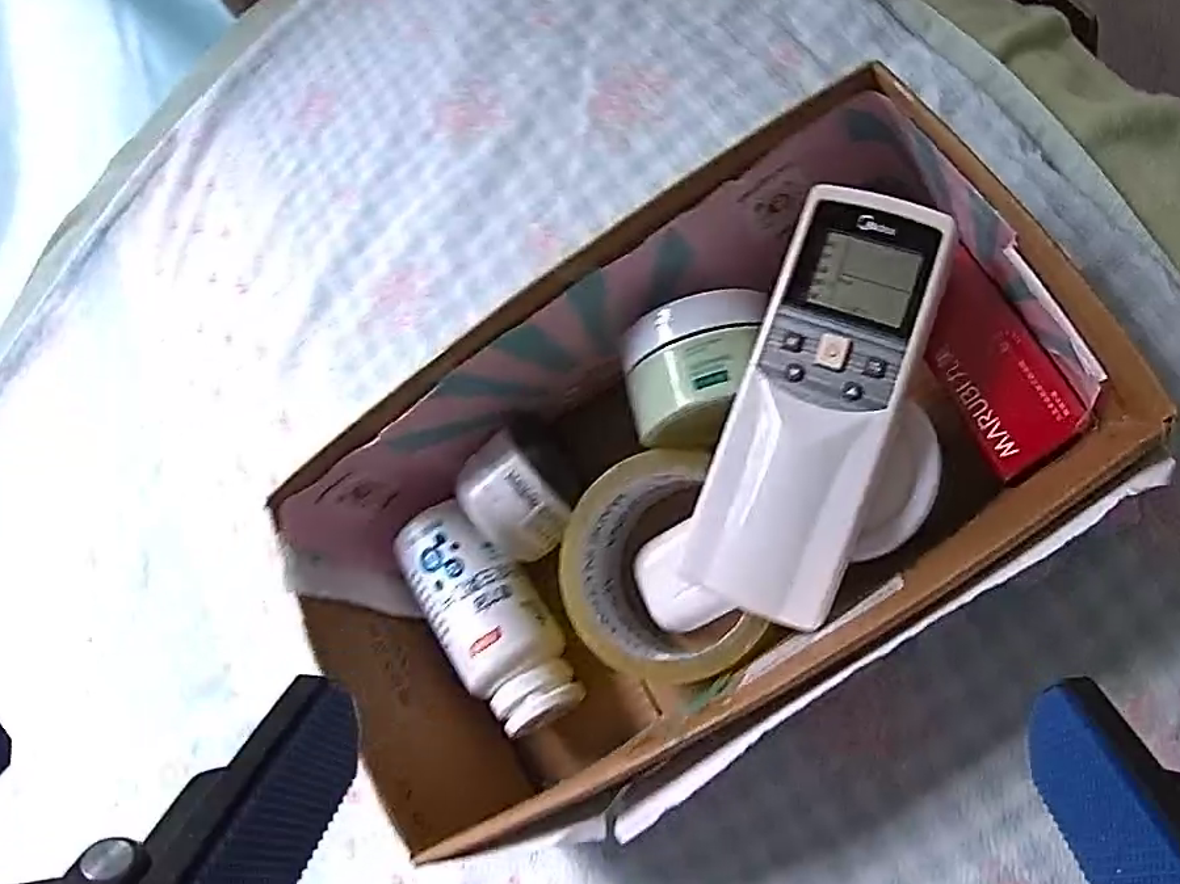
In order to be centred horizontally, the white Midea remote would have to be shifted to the left.
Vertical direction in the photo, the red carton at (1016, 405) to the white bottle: down.
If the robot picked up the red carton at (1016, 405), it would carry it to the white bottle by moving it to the left in the frame.
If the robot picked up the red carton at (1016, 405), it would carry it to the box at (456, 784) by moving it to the left in the frame.
